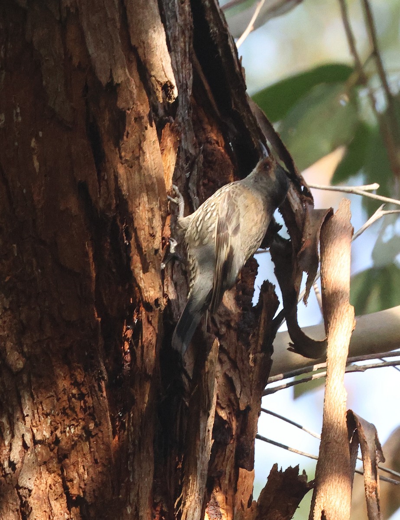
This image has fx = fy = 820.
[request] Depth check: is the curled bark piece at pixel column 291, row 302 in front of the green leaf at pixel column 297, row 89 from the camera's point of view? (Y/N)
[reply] Y
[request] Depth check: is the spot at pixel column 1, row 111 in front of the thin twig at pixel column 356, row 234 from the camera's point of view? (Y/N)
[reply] Y
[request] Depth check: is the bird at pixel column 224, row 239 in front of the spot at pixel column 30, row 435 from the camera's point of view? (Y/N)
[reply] N
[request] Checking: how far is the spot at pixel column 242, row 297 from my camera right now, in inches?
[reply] 21.2 inches
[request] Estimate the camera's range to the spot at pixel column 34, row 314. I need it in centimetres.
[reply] 43.8 centimetres
